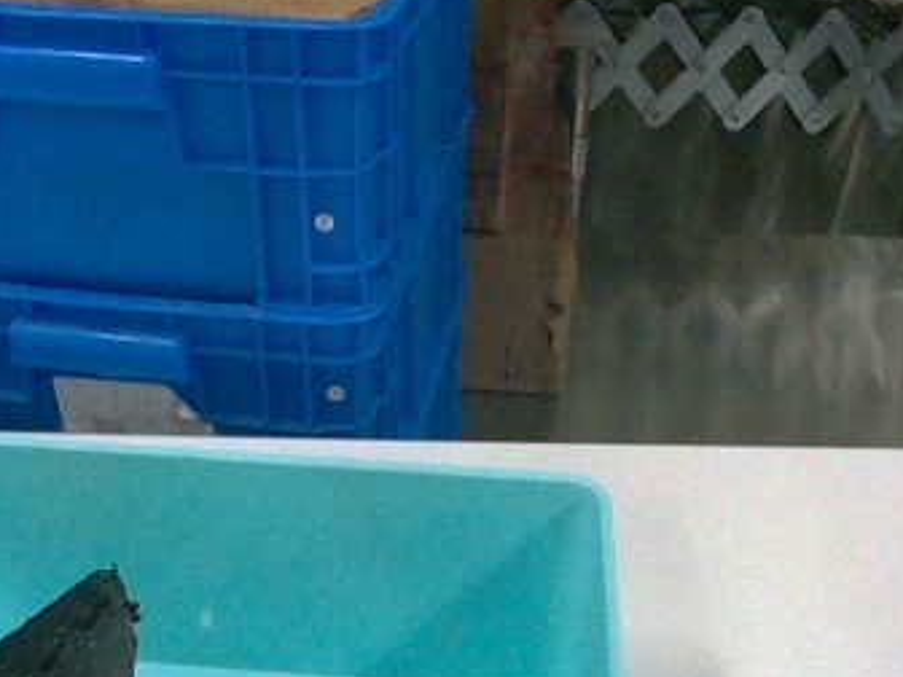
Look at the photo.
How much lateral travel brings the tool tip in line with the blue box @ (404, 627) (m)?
left 0.041 meters
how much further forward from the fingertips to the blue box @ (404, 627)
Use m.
0.226 meters
